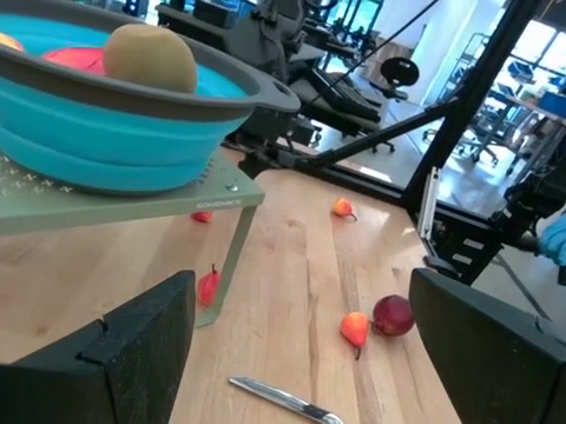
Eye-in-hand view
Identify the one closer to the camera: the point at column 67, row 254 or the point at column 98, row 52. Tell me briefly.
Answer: The point at column 98, row 52.
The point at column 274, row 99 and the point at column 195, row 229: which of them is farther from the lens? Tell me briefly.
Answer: That's the point at column 195, row 229.
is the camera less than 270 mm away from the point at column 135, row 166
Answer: yes
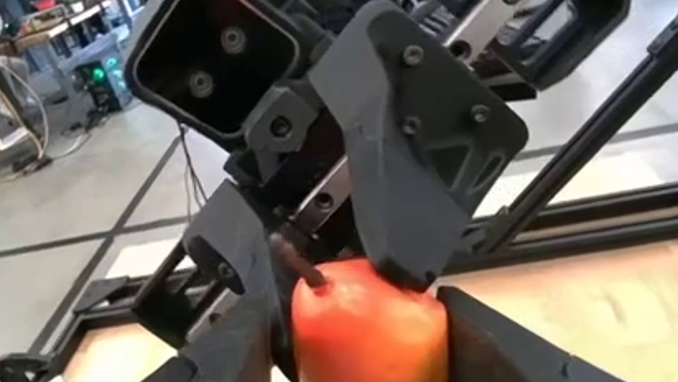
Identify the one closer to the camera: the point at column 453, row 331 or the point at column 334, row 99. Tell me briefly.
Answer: The point at column 453, row 331.
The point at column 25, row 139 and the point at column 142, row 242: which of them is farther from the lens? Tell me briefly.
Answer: That's the point at column 25, row 139.
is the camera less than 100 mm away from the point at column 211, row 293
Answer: no
